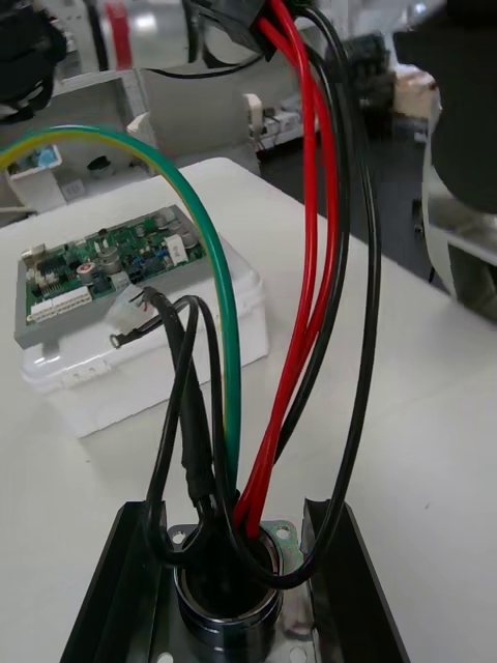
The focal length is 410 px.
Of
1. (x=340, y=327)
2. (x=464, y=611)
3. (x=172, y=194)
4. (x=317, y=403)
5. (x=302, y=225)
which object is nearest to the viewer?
(x=464, y=611)

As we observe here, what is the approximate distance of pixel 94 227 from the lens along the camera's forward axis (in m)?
0.904

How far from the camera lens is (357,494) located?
339 mm

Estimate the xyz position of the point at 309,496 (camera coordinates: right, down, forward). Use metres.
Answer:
(0.055, 0.143, 0.346)

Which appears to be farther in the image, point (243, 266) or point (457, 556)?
point (243, 266)

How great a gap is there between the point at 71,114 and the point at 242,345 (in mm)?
2618

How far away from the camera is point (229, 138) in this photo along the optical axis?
2.230 metres

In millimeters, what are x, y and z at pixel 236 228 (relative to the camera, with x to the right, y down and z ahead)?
(-16, -194, 776)

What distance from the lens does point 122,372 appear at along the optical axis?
1.314ft

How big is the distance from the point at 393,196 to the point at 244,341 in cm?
211.9

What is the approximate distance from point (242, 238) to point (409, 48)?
0.449 m

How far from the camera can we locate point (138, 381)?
41.7 cm

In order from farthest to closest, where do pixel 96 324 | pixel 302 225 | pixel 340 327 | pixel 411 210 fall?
pixel 411 210 > pixel 302 225 > pixel 340 327 > pixel 96 324

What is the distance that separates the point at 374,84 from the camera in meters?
2.608

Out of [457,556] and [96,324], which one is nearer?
[457,556]

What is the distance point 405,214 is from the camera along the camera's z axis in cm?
205.4

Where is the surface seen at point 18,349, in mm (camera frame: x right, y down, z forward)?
(-336, 29, 598)

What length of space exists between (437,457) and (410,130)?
297.1 centimetres

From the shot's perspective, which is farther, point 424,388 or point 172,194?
point 172,194

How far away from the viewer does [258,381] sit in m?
0.458

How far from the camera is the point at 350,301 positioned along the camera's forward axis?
1.762ft

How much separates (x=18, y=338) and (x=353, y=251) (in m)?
0.482

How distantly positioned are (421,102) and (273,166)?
102.2cm
